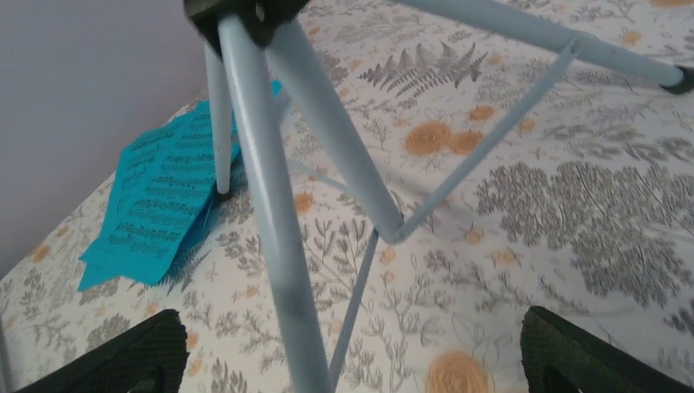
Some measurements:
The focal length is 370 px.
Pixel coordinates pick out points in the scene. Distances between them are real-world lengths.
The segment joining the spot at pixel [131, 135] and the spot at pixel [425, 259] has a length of 596 mm.
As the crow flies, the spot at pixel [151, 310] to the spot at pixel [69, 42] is 451 mm.
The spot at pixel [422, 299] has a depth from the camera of 263 mm.
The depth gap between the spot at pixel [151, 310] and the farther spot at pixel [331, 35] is 208 mm.
